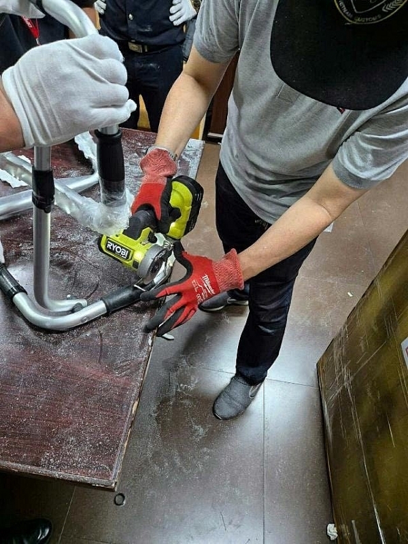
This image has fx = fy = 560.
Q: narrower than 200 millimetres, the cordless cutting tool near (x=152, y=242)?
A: Yep.
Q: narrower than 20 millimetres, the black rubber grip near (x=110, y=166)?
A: Nope.
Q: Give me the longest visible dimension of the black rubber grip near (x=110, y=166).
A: 123 millimetres.
